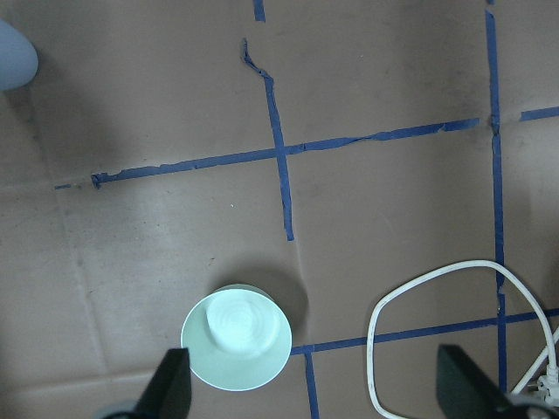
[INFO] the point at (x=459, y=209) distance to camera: 454 millimetres.
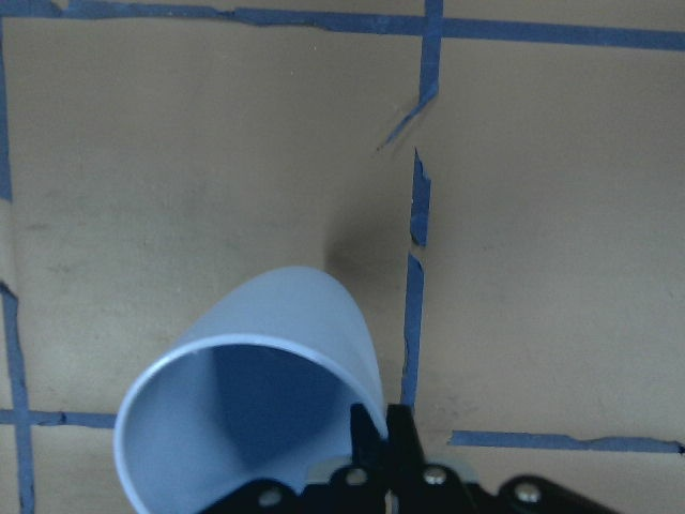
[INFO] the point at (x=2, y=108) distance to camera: 270 millimetres.
